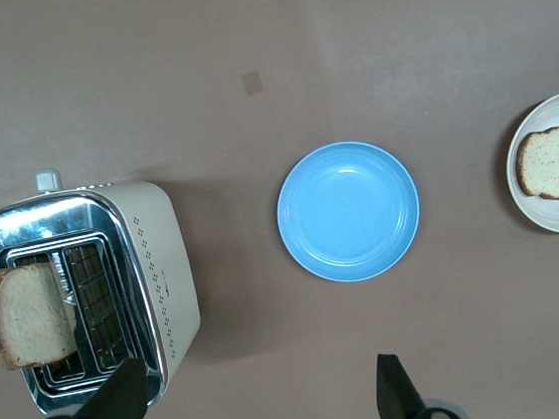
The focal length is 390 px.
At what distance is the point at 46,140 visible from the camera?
567 millimetres

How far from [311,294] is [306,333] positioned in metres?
0.062

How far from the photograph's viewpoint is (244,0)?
0.535 meters

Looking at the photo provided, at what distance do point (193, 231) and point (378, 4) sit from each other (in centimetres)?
41.1

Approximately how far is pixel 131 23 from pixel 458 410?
760 mm

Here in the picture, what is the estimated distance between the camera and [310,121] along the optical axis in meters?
0.553

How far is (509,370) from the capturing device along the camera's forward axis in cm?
59.4

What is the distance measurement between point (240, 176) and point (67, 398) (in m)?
0.339

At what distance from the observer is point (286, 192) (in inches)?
21.56

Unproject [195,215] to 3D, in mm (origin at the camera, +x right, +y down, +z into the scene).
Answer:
(-123, 9, 575)

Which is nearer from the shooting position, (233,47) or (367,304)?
(233,47)

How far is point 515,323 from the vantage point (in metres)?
0.584

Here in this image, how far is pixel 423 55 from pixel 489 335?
0.429 meters

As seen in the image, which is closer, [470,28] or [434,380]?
[470,28]

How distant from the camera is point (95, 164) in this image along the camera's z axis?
1.868ft

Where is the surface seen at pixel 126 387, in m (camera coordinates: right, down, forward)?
(-0.052, 0.060, 0.131)

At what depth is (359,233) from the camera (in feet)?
1.842

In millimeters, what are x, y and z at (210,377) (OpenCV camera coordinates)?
(-108, 264, 608)

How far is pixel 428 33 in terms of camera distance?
0.534 meters

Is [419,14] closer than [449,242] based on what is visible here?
Yes

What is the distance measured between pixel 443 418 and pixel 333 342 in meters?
0.518
